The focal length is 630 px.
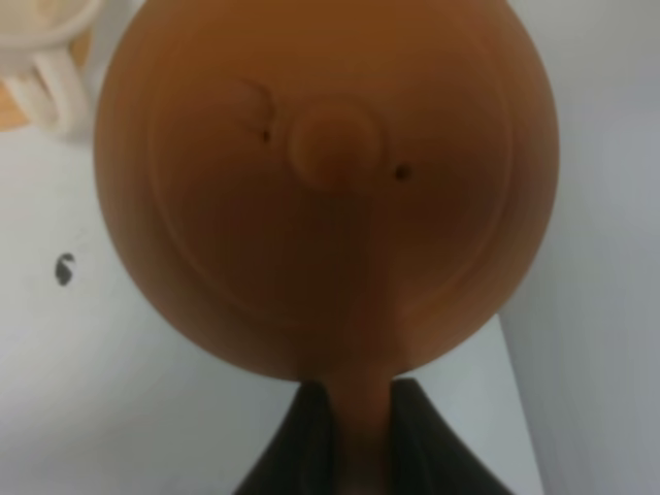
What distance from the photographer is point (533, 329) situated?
376 millimetres

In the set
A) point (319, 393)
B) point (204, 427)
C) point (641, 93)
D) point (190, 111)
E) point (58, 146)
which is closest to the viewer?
point (319, 393)

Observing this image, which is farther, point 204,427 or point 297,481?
point 204,427

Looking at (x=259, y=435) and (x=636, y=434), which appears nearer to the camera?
(x=259, y=435)

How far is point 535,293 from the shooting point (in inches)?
14.52

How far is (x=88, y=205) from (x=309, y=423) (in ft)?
0.421

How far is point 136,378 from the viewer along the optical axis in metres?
0.205

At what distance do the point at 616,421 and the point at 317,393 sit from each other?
0.317 m

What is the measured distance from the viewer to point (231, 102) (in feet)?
0.516

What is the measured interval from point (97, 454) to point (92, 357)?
3.0 centimetres

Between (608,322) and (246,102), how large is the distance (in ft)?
0.866

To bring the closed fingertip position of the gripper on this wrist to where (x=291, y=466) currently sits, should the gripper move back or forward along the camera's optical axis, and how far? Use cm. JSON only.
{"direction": "back", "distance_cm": 3.4}

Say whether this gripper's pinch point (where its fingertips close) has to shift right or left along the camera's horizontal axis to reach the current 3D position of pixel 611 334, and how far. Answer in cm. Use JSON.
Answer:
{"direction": "right", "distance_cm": 15.0}

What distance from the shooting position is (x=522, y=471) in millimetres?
361

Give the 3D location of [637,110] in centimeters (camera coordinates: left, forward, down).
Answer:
(-13.7, 28.5, -6.2)

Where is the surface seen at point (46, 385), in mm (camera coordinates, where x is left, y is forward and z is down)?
(84, 186, 40)

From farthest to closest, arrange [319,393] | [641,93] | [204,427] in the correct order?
[641,93] → [204,427] → [319,393]

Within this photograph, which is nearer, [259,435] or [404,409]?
[404,409]

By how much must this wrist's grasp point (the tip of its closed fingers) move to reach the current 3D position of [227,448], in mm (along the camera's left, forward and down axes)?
(40, 108, 42)

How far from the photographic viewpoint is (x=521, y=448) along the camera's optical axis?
361mm

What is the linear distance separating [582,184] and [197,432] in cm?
22.2

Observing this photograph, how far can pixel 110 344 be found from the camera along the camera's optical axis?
0.199 metres

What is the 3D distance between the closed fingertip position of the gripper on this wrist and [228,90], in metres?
0.084

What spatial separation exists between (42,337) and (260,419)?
8.7cm

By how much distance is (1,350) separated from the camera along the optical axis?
178 millimetres

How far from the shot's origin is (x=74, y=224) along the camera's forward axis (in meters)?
0.193

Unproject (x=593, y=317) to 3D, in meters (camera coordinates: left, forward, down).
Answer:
(-0.144, 0.348, 0.037)
